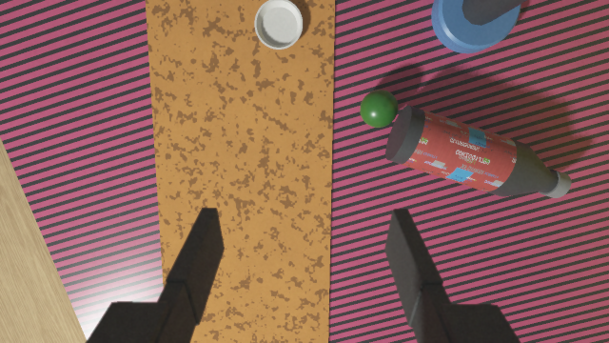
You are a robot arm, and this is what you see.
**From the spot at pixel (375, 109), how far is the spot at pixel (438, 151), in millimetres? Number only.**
79

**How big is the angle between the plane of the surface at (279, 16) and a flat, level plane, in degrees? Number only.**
0

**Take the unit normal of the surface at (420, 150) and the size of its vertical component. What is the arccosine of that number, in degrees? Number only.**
22

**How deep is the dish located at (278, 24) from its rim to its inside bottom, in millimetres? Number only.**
7

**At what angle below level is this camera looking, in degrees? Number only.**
82

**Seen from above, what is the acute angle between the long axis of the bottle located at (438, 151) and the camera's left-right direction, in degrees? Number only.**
18

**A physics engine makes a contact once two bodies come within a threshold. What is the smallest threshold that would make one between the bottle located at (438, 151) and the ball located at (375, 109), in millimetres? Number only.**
6

